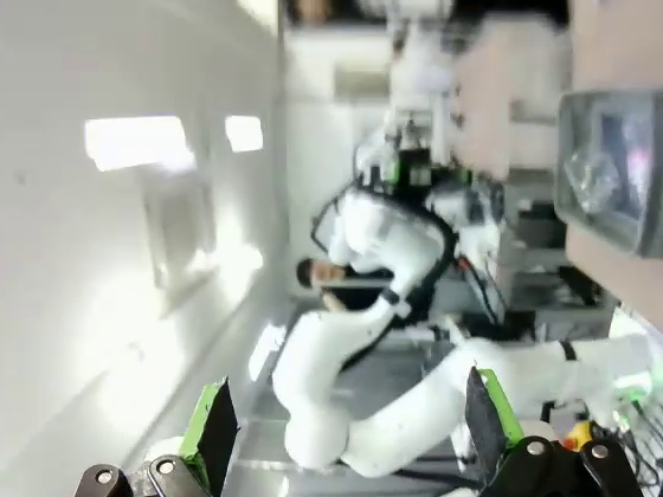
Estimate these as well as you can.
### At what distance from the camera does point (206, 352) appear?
Roughly 3.18m.

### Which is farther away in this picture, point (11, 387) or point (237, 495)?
Point (237, 495) lies farther out.

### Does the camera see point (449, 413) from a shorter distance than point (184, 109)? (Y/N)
Y.

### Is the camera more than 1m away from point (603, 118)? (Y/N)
N.

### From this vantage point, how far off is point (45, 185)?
It's roughly 1.58m from the lens.

